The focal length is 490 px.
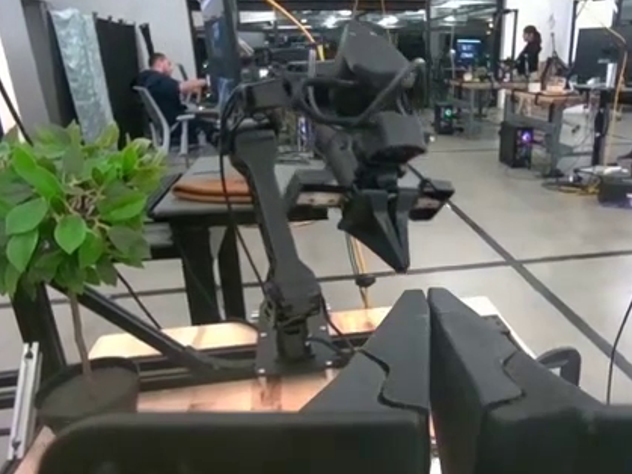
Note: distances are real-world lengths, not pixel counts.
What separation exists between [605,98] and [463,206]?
1.74 m

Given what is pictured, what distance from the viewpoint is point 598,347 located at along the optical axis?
2191 millimetres

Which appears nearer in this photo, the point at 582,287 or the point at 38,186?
the point at 38,186

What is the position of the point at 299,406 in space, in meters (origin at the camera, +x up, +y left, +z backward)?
(-0.252, 0.022, -0.740)

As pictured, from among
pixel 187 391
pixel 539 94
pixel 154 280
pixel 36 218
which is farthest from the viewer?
pixel 539 94

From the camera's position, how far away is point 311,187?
0.44m

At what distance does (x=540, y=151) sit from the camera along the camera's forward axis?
17.925 feet

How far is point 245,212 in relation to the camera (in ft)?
3.98

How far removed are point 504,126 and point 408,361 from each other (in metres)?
6.04

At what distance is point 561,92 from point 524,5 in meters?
1.62

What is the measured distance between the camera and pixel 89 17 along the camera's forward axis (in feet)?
16.16

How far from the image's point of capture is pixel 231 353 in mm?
854

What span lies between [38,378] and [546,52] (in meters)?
6.32

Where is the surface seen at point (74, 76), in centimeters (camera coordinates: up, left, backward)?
(152.3, 225.8, -488.5)

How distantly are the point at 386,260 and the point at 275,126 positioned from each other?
0.41 meters

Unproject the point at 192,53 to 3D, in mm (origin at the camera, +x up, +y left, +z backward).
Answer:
(2077, 1379, -5691)

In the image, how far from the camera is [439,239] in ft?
11.87

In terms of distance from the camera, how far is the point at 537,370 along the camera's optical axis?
65mm

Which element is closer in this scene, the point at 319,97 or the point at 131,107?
the point at 319,97

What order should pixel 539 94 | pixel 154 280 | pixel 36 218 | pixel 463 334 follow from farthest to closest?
pixel 539 94, pixel 154 280, pixel 36 218, pixel 463 334

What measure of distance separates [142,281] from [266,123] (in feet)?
8.43

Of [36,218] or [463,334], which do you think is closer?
[463,334]

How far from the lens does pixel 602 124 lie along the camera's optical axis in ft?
14.38
